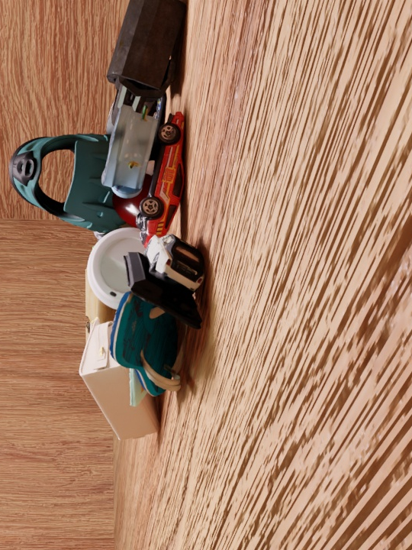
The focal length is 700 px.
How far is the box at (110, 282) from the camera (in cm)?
137.2
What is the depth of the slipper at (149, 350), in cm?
87.7
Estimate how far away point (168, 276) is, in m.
0.793
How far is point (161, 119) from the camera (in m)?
1.252
